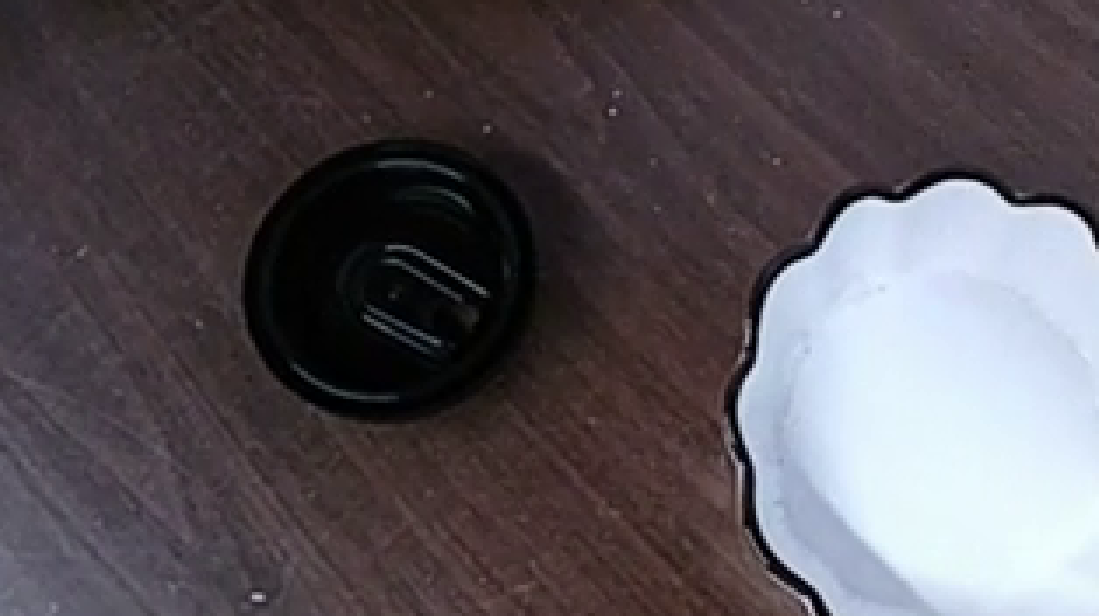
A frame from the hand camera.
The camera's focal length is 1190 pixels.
true width of the black lid at 390,264: 0.09 metres
camera depth of the scalloped white bowl at 960,404: 0.32 metres
